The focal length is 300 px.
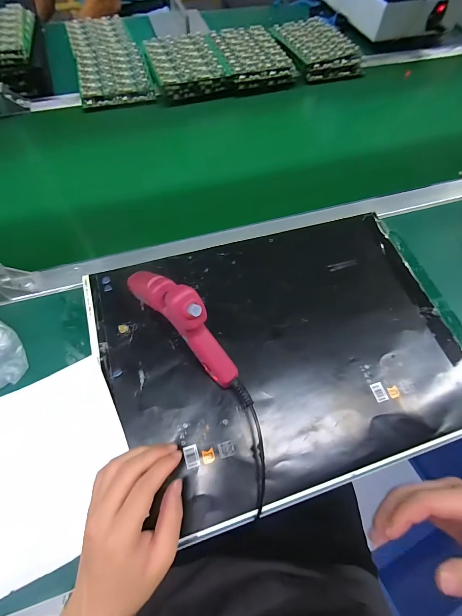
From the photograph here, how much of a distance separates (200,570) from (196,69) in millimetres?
871

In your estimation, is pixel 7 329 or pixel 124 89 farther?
pixel 124 89

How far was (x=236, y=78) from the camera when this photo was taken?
650mm

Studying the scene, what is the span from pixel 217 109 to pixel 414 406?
3.641 ft

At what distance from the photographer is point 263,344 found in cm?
41.3

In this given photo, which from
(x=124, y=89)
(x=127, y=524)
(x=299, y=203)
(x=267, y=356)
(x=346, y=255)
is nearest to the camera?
(x=127, y=524)

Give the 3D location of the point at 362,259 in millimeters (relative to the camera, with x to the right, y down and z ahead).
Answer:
(212, -78, 486)

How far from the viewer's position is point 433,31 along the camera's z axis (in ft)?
2.561

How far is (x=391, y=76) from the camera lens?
2.972 ft

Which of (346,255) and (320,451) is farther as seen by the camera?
(346,255)

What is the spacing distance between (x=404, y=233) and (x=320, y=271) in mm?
177

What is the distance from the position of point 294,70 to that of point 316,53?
0.070m

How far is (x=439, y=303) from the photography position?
46.5cm

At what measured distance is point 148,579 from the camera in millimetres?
239

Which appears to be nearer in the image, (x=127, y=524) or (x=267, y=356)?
(x=127, y=524)

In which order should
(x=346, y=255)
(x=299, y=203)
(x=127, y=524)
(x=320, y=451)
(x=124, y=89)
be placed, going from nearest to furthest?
1. (x=127, y=524)
2. (x=320, y=451)
3. (x=346, y=255)
4. (x=124, y=89)
5. (x=299, y=203)

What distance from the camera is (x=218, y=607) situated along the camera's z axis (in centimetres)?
34.9

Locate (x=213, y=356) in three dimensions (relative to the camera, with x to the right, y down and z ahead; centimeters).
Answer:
(-2.1, 5.7, 35.7)

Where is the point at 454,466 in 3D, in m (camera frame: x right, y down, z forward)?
(0.635, 0.449, 0.857)

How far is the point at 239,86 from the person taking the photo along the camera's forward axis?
0.664 m

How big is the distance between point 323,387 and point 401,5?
0.923 m

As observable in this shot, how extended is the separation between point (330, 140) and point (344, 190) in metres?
0.167

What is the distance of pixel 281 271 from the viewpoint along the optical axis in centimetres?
47.1
